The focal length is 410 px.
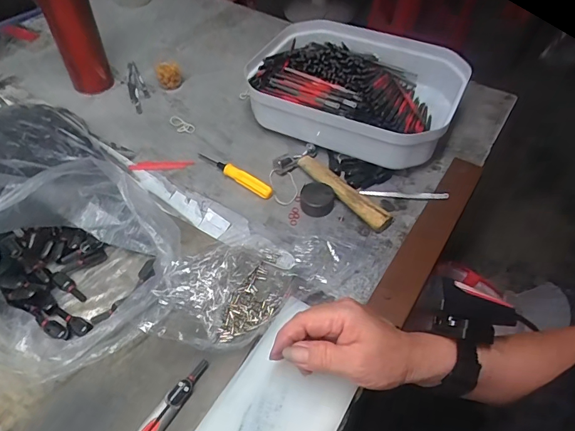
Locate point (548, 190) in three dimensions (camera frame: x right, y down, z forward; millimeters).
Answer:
(862, -82, 1356)

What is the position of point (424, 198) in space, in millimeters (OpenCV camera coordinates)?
(163, -21, 489)

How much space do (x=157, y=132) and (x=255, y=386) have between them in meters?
0.379

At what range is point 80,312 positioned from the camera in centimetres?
39.4

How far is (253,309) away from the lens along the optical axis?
0.391 m

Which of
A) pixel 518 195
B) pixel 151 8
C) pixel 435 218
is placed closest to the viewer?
pixel 435 218

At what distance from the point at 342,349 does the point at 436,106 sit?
0.439 m

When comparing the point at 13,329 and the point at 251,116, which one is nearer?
the point at 13,329

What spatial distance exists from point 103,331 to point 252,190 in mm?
225

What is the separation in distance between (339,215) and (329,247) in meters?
0.051

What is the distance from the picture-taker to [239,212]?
484 mm

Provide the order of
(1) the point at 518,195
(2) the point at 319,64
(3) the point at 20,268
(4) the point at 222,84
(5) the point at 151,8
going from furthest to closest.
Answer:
(1) the point at 518,195, (5) the point at 151,8, (4) the point at 222,84, (2) the point at 319,64, (3) the point at 20,268

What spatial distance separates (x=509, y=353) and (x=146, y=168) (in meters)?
0.446

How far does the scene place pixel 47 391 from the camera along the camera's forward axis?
0.351 m

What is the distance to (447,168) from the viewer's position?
1.719 ft

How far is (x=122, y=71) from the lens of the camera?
0.675 m

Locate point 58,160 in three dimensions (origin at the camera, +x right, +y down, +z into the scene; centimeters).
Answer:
(-24.7, -5.9, 44.4)

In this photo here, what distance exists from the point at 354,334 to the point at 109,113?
49.1 centimetres

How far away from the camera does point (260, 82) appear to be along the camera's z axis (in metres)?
0.566

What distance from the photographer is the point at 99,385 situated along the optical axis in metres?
0.355

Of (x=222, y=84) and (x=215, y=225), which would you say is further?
(x=222, y=84)

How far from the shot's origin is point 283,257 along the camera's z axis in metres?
0.438

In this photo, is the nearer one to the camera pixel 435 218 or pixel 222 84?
pixel 435 218
